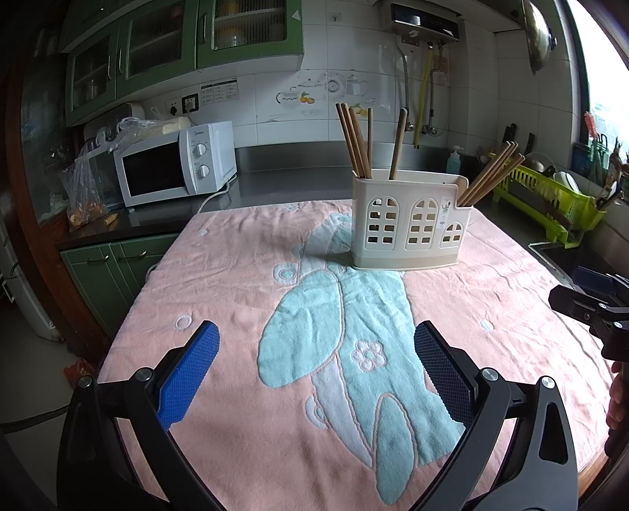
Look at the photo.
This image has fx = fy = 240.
**Question:** Checking: how far is the cream utensil holder near <409, 230> from my camera right now? Reply in plain English.
**Answer:** Roughly 33.3 cm from the viewpoint.

**Question:** Compare the depth of the pink towel near <236, 299> and the surface at <234, 394>. Which is farther? Reply in plain English.
**Answer:** My answer is the pink towel near <236, 299>.

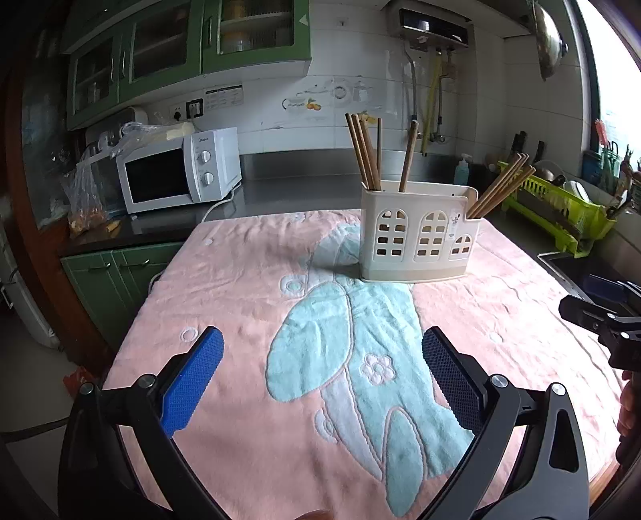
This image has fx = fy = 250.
**Question:** Checking: how far is the pink towel near <240, 280> from my camera right now? Reply in plain English.
**Answer:** Roughly 38.2 cm from the viewpoint.

**Question:** Compare the depth of the surface at <329, 61> and the cream utensil holder near <419, 236>. Which is farther? Reply in plain English.
**Answer:** My answer is the surface at <329, 61>.

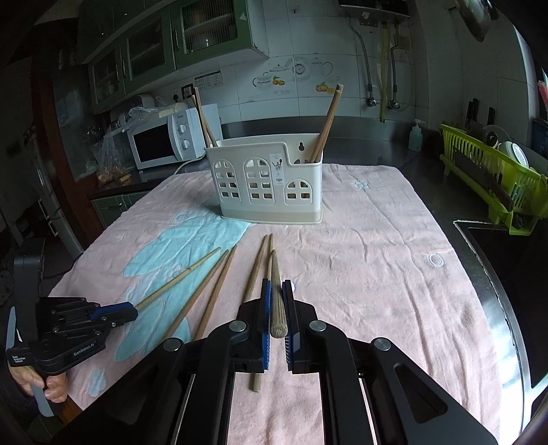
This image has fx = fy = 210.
**Question:** Checking: how far is the sixth chopstick near <276, 298> from my camera right now? Reply in plain English.
**Answer:** Roughly 10.7 cm from the viewpoint.

**Question:** Compare the depth of the surface at <312, 393> and the surface at <234, 185>. Which is farther? Reply in plain English.
**Answer:** My answer is the surface at <234, 185>.

